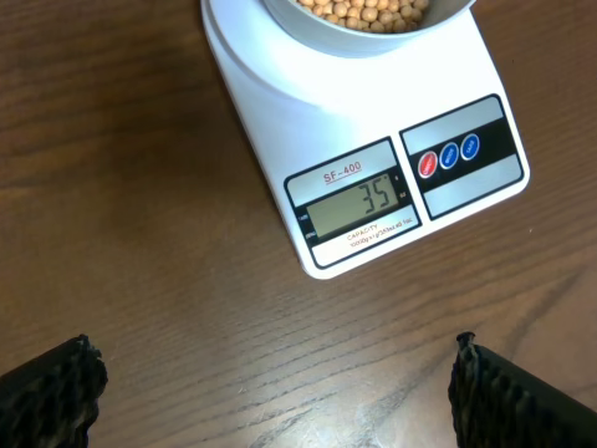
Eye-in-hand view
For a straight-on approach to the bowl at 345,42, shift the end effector 2.9 cm right and 6.6 cm up.
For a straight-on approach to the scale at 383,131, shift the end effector 5.9 cm right and 1.9 cm up.
